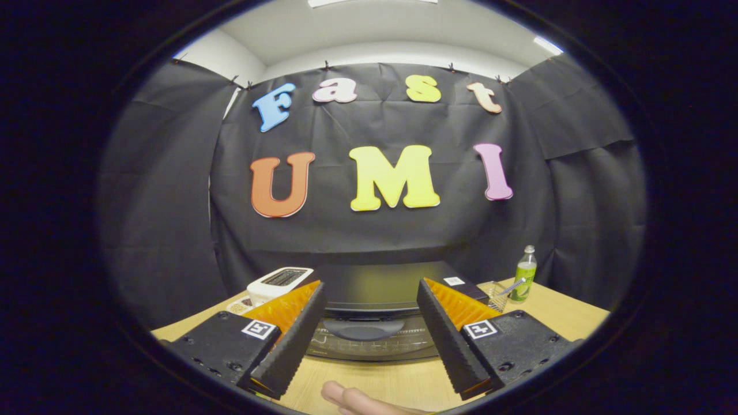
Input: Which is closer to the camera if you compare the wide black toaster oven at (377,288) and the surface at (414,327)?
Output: the surface at (414,327)
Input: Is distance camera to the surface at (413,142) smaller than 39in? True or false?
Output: true
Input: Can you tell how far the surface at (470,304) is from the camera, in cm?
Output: 9.4cm
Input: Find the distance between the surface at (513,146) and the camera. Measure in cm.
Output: 70.9cm
